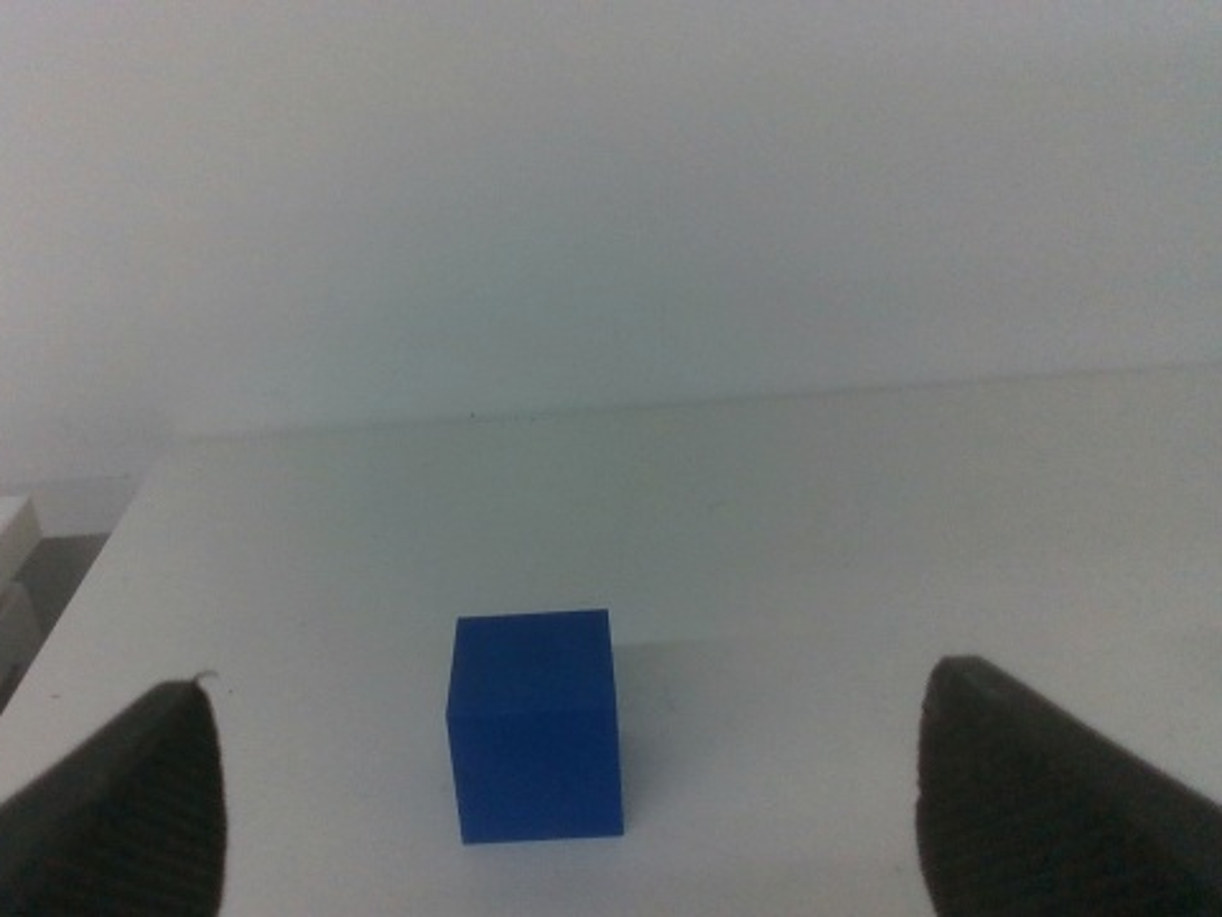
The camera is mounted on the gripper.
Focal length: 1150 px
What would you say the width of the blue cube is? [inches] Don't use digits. Two inches.
